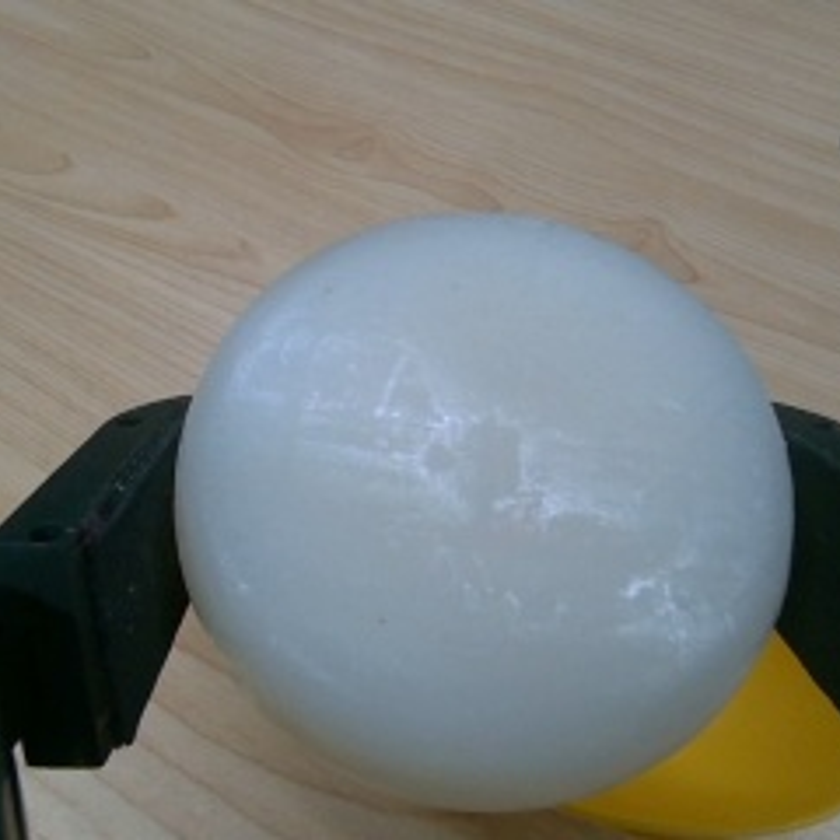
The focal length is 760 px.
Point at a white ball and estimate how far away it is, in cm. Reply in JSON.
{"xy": [488, 502], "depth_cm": 7.1}
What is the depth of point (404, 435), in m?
0.073
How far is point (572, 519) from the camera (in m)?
0.071
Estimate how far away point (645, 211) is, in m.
0.252
